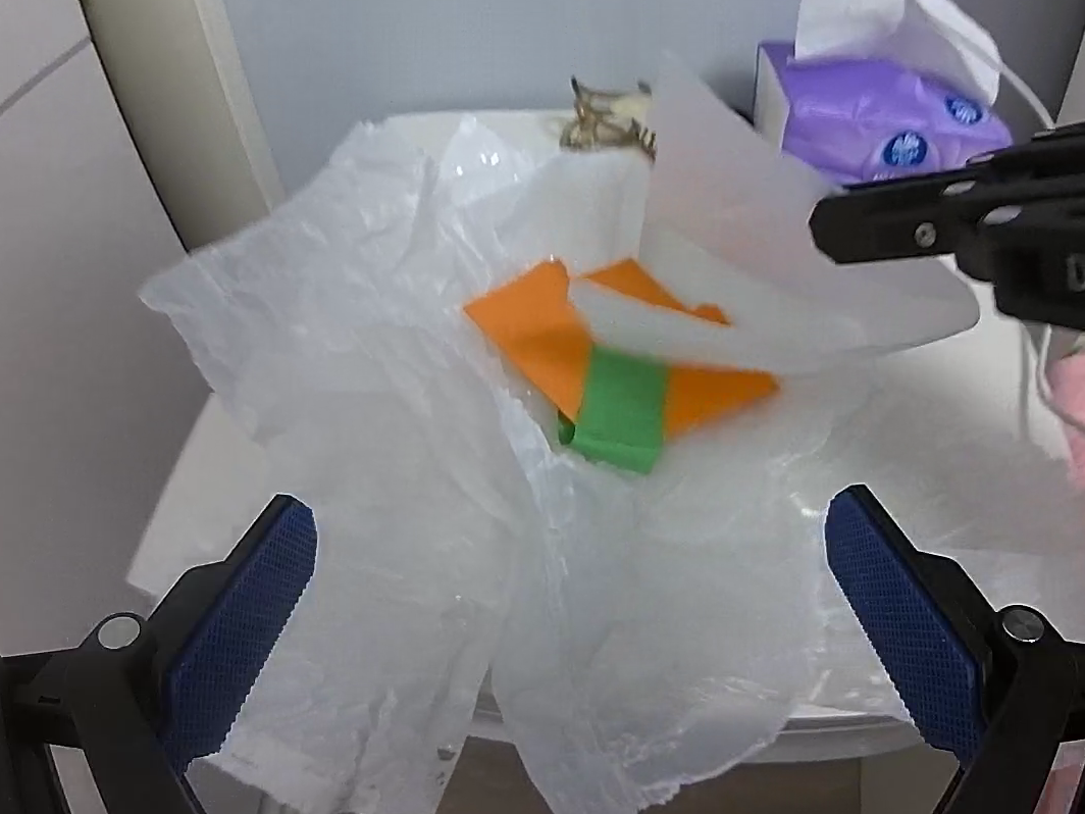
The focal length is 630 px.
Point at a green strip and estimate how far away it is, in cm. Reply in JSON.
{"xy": [622, 411], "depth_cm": 22.2}
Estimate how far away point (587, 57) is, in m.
0.359
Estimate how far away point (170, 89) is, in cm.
36.4
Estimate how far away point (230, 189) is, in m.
0.427
